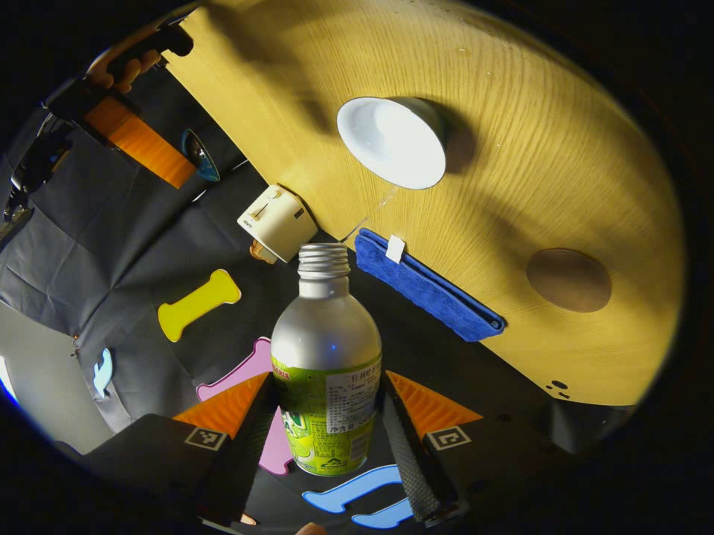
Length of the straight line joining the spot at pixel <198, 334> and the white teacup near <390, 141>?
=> The distance of the spot at pixel <198, 334> from the white teacup near <390, 141> is about 744mm.
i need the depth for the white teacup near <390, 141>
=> The camera's distance to the white teacup near <390, 141> comes out to 141mm.
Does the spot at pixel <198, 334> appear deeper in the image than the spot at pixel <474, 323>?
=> Yes
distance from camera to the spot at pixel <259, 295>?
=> The z-distance from the camera to the spot at pixel <259, 295> is 646mm.
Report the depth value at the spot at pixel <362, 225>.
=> The image puts the spot at pixel <362, 225> at a depth of 473mm.
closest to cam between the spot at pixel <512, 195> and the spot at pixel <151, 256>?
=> Between the spot at pixel <512, 195> and the spot at pixel <151, 256>, the one that comes first in depth is the spot at pixel <512, 195>.
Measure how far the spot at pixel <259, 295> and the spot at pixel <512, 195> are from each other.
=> As the crow flies, the spot at pixel <259, 295> to the spot at pixel <512, 195> is 654mm.
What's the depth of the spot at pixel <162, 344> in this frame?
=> The spot at pixel <162, 344> has a depth from the camera of 570mm.
